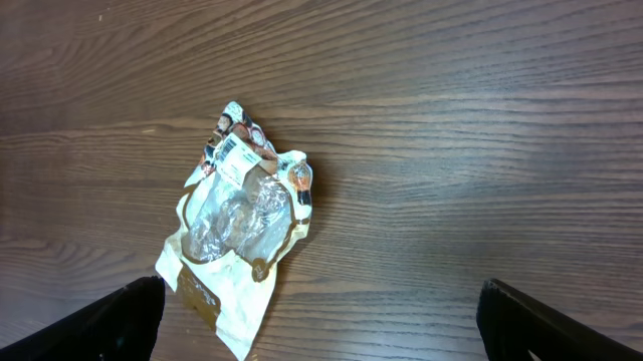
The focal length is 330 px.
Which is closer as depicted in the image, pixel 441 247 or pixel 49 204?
pixel 441 247

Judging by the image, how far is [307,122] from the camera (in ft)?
1.028

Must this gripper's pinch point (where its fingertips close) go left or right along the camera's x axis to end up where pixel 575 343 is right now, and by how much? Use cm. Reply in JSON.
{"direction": "right", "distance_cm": 4.8}

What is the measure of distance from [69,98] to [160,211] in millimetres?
234

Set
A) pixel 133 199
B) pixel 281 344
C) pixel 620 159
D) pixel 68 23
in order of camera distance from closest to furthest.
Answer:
1. pixel 620 159
2. pixel 281 344
3. pixel 133 199
4. pixel 68 23

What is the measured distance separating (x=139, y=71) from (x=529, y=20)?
0.415 meters

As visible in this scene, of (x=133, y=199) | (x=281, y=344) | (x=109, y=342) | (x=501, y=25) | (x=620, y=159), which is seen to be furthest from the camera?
(x=133, y=199)

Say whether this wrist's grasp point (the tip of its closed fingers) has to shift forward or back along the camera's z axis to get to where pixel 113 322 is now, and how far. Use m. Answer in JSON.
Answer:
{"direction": "back", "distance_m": 0.021}

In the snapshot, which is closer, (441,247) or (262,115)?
(441,247)

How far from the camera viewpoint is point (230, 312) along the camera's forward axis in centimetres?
33.0

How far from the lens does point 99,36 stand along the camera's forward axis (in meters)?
0.433

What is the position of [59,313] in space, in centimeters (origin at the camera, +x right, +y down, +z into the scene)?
(-37.0, 19.3, 46.1)

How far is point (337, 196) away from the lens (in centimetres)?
30.1

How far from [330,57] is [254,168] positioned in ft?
0.412

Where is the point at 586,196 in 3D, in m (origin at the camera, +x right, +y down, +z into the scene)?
(0.190, 0.012, 0.229)

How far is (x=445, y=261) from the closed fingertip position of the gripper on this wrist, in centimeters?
20.2

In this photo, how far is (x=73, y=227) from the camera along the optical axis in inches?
17.72

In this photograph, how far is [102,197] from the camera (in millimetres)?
427

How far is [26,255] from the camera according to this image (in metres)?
0.493

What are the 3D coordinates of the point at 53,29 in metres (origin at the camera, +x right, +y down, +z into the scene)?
(-0.388, -0.219, 0.473)

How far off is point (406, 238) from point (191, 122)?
264mm

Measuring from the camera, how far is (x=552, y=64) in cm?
23.7

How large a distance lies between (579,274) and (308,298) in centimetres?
21.7

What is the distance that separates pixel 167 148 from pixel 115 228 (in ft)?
0.440

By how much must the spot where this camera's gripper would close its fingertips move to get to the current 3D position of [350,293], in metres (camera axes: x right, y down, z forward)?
(0.029, 0.069, 0.201)

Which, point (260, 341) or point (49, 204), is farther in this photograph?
point (49, 204)

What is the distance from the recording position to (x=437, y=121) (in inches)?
10.55
